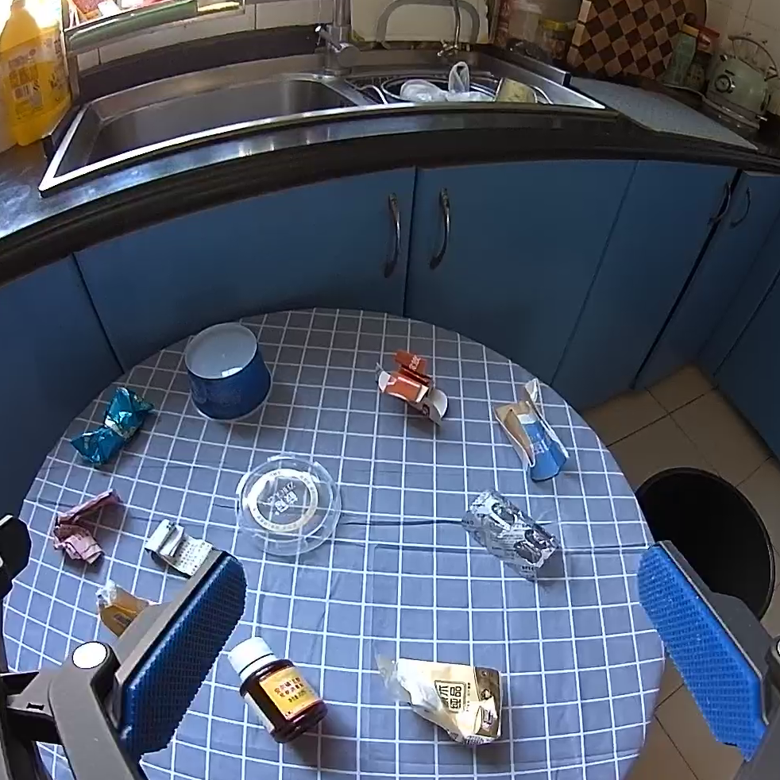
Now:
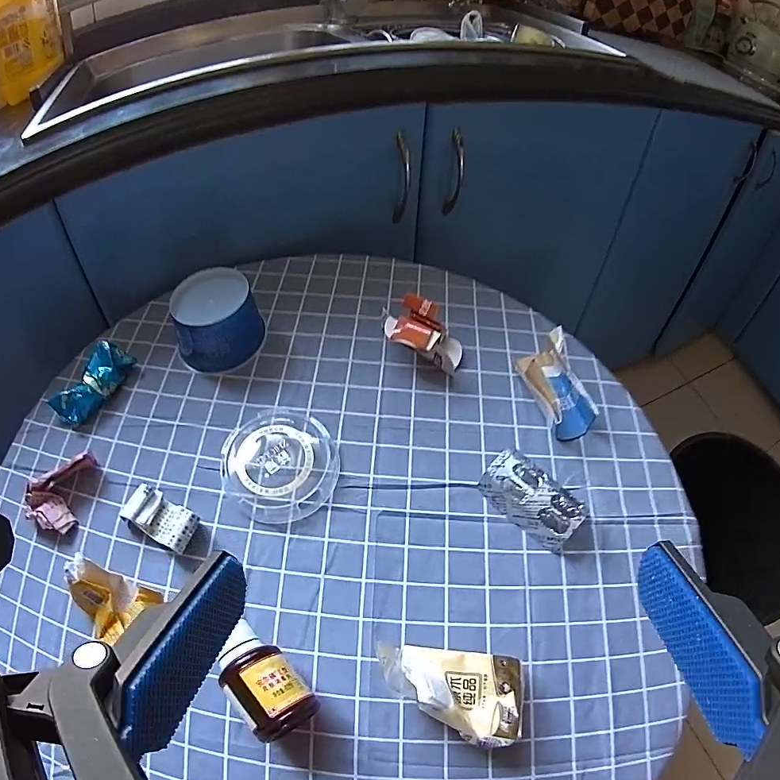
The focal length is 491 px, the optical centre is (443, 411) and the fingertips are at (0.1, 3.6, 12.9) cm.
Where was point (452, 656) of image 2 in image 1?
[440, 667]
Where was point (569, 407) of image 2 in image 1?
[542, 450]
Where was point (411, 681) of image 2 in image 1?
[406, 688]
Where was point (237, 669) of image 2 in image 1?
[257, 679]
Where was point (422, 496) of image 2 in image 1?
[413, 531]
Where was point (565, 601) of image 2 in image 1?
[538, 621]
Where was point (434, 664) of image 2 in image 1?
[425, 674]
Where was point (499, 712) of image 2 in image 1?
[481, 714]
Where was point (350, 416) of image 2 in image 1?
[349, 461]
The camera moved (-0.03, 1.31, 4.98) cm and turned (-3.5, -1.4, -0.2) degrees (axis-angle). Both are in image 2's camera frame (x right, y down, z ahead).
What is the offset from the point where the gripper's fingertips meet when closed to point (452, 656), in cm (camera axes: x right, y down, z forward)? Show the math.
In image 1: (440, 667)
Lens distortion: too large to triangulate
Depth by eye ≈ 25.1 cm
Right of the camera ≈ 0.5 cm
Down from the camera ≈ 13.7 cm
From the fingertips = (right, down, depth) - fingertips = (0.5, 13.7, 25.1) - (0.1, 3.6, 12.9) = (0.4, 10.1, 12.2) cm
Would closing now pinch that exact spot? no
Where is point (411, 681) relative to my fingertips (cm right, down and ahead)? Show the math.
In image 1: (406, 688)
Lens distortion: too large to triangulate
Depth by eye ≈ 23.0 cm
Right of the camera ≈ -1.7 cm
Down from the camera ≈ 14.2 cm
From the fingertips = (right, down, depth) - fingertips = (-1.7, 14.2, 23.0) - (0.1, 3.6, 12.9) = (-1.8, 10.6, 10.1) cm
Would closing now pinch that exact spot? no
